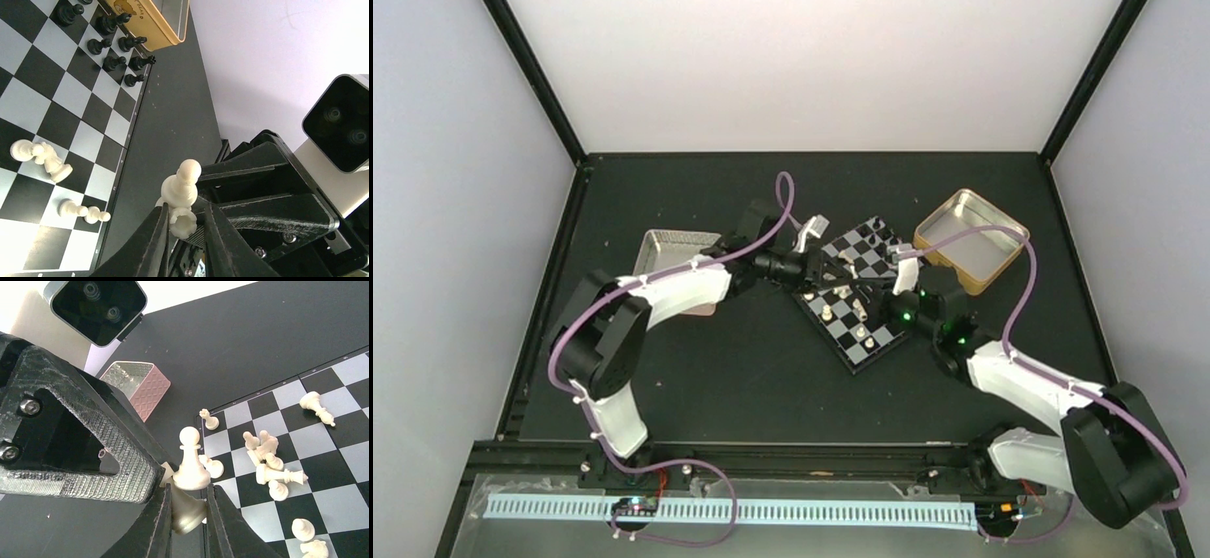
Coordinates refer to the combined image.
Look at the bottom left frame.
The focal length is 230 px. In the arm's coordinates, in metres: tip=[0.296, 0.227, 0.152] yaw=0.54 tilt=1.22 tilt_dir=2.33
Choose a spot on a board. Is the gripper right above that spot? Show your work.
Board: at (340, 500)
Where the gripper would land: (188, 498)
Gap right in the image ≈ 0.061 m
Gap up in the image ≈ 0.030 m
Image right, in the arm's axes = (cos(yaw), sin(yaw)) = (cos(0.54), sin(0.54)) = (0.858, 0.514)
Image up, in the arm's axes = (-sin(yaw), cos(yaw)) = (-0.514, 0.858)
Move = gap right × image right + gap up × image up = 0.061 × (0.858, 0.514) + 0.030 × (-0.514, 0.858) = (0.037, 0.057) m
Goal = tip + move = (0.296, 0.227) + (0.037, 0.057) = (0.333, 0.284) m
Length of the move = √(0.037² + 0.057²) = 0.068 m
Lined up (within 0.02 m)? 0.068 ≥ 0.02, so no
